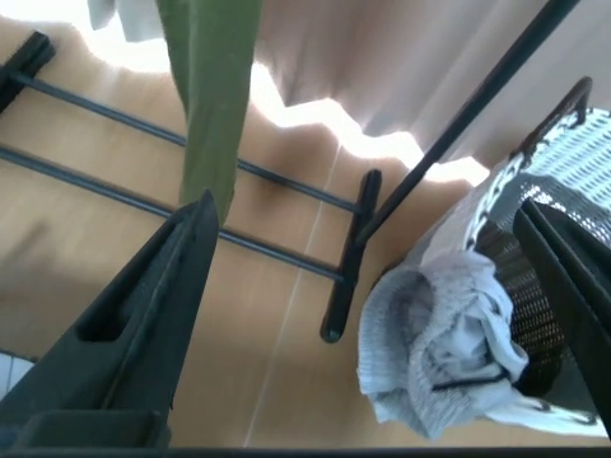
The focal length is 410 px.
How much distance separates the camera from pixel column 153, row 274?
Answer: 0.123 m
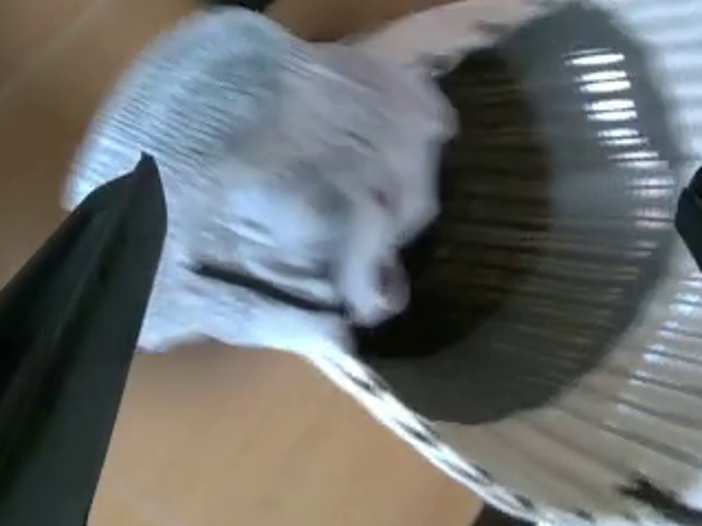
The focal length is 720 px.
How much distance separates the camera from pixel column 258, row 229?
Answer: 0.264 m
